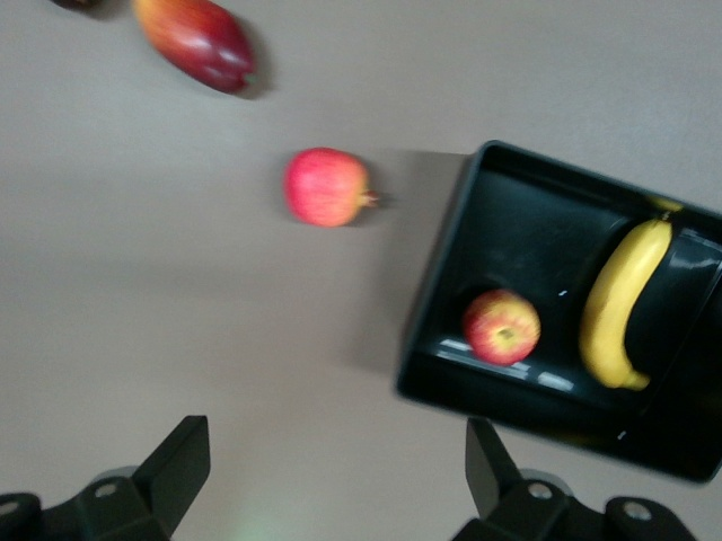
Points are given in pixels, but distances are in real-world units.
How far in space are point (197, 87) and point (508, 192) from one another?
33.3 cm

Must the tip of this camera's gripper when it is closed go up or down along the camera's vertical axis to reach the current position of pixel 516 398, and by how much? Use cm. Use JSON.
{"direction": "down", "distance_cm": 7.3}

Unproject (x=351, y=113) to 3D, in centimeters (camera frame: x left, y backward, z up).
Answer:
(1.3, -43.7, 16.2)

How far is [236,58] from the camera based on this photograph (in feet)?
1.27

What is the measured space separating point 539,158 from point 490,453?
0.28 meters

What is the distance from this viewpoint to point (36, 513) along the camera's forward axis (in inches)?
3.88

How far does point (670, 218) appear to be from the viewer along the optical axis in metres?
0.44

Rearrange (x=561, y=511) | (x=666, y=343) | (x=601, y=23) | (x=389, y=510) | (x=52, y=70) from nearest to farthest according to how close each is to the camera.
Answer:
(x=561, y=511) → (x=601, y=23) → (x=52, y=70) → (x=666, y=343) → (x=389, y=510)

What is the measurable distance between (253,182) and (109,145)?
155 millimetres

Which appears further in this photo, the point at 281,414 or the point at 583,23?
the point at 281,414

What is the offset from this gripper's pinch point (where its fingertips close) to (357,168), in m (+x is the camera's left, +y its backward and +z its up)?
(-0.003, -0.234, 0.160)

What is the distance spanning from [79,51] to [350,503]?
0.60 m

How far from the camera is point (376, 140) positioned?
0.44 metres

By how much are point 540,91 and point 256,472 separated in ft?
1.80

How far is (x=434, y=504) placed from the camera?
0.56 m

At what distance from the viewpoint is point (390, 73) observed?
42.5cm

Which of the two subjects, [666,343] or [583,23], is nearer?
[583,23]

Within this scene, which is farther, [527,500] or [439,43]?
[439,43]

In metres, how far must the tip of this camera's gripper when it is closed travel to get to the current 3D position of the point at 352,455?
0.41

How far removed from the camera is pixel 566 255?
46.6 centimetres

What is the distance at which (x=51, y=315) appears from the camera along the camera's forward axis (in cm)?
50.9

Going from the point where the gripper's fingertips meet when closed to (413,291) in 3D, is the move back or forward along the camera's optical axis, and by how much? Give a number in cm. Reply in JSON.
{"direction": "forward", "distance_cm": 32.0}

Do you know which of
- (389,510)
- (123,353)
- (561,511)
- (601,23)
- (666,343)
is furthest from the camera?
(389,510)

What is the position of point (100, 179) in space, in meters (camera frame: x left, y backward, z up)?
(0.282, -0.464, 0.102)

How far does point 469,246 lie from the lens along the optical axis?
46.8cm

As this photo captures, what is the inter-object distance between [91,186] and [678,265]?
635mm

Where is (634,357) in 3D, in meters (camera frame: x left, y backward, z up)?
(-0.306, -0.492, -0.094)
